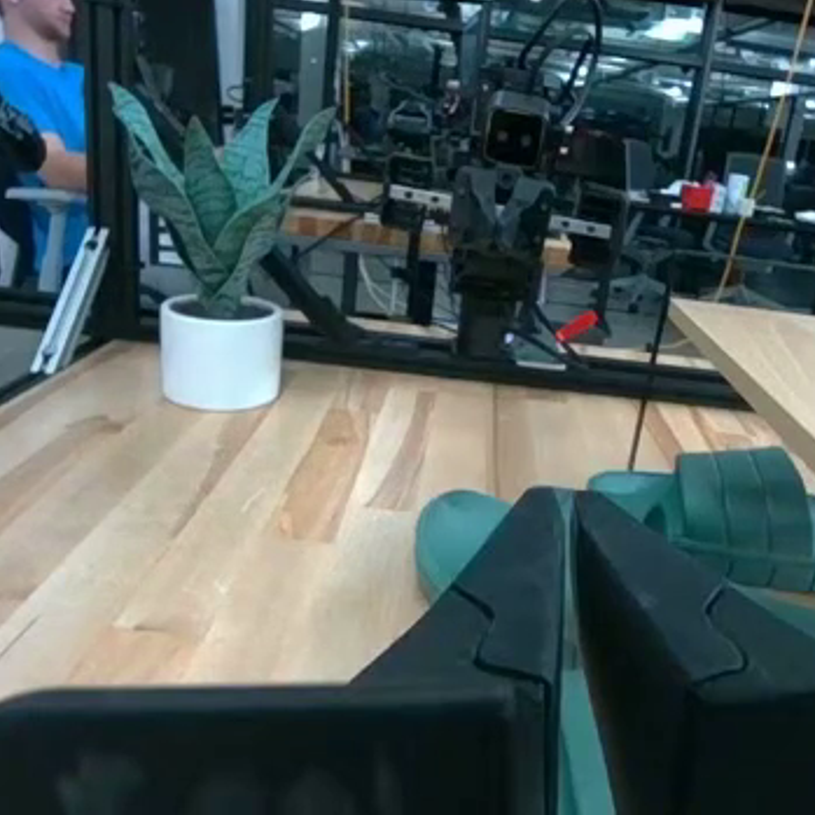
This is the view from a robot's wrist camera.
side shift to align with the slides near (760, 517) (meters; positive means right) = +0.139
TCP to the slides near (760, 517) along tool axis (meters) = 0.305
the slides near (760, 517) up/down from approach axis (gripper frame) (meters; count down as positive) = +0.178
